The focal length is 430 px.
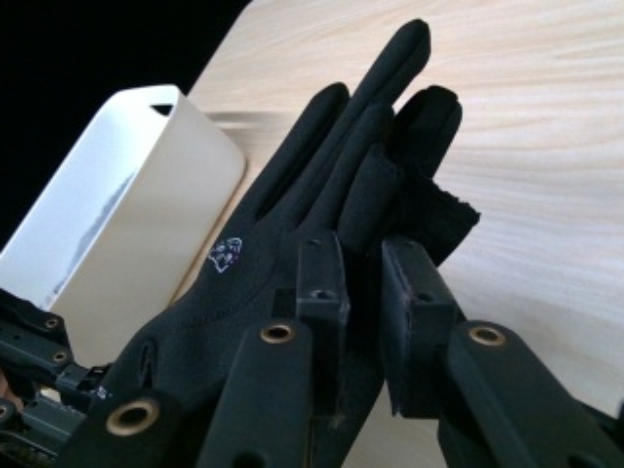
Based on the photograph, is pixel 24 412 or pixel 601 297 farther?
pixel 601 297

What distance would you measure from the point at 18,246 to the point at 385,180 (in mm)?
485

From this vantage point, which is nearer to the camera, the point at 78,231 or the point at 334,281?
the point at 334,281

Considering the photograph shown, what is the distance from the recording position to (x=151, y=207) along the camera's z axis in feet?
1.13

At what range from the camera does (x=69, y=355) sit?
19.7cm

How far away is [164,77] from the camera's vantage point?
3.614 ft

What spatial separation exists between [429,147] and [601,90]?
0.18 m

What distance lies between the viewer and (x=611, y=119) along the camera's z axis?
0.22 meters

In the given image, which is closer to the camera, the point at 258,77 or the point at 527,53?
the point at 527,53

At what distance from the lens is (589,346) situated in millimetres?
182

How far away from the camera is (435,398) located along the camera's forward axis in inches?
2.95

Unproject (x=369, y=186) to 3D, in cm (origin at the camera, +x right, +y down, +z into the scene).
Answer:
(1.3, -1.1, 9.8)

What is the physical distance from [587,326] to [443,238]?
123mm

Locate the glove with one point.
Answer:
(293,225)

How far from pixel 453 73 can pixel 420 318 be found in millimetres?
285

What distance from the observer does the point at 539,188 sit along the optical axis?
9.05 inches

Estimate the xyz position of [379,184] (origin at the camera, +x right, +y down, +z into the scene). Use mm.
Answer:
(15, -11, 97)

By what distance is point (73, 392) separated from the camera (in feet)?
0.59
